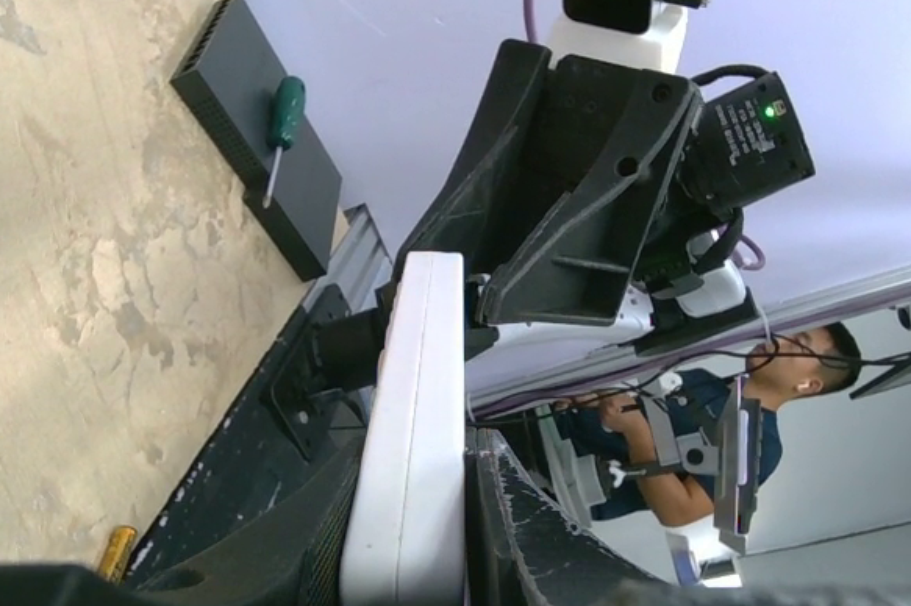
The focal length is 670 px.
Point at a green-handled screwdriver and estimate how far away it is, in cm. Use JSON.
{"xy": [283, 117], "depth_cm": 57.1}
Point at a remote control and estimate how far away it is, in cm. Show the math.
Pixel: (411, 466)
Edge pixels: (360, 474), (464, 474)
Size in pixels = 464 - 360 = 104 px
True size ≈ 1.8 cm
Distance from the camera = focal length · true size / size in pixels = 670 · 1.8 / 104 = 11.6 cm
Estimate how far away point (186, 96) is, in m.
0.500
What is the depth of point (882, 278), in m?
0.806
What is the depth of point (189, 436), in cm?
40.2
